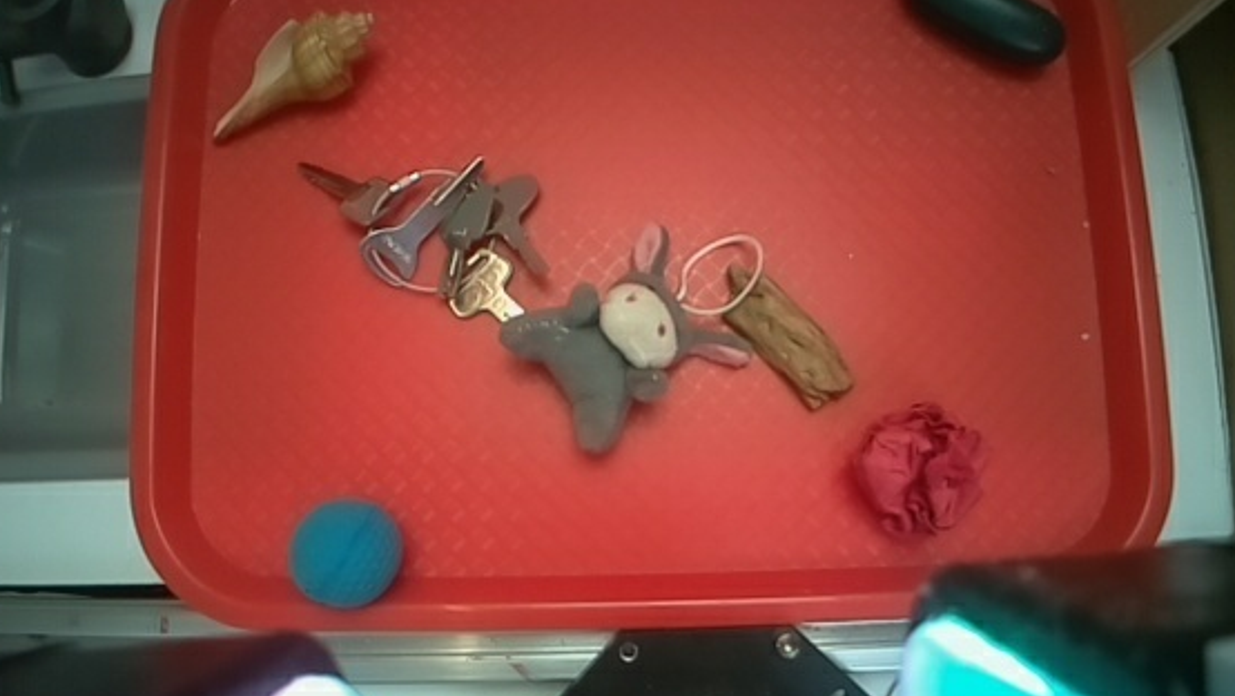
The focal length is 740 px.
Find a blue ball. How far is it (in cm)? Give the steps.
Location: (346, 552)
Edges: (290, 555), (402, 555)
Apparent size = 402 - 290 = 112 px
Physical size ≈ 4.2 cm
Distance from the camera = focal length · physical size / apparent size = 740 · 4.2 / 112 = 27.8 cm
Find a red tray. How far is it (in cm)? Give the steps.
Location: (859, 137)
Edges: (138, 273), (1152, 248)
Apparent size = √((1152 - 138)² + (273 - 248)²) = 1014 px
Physical size ≈ 42.7 cm
Distance from the camera = focal length · physical size / apparent size = 740 · 42.7 / 1014 = 31.2 cm
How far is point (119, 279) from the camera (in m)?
0.316
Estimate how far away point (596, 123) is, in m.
0.313
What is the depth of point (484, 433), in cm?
30.3
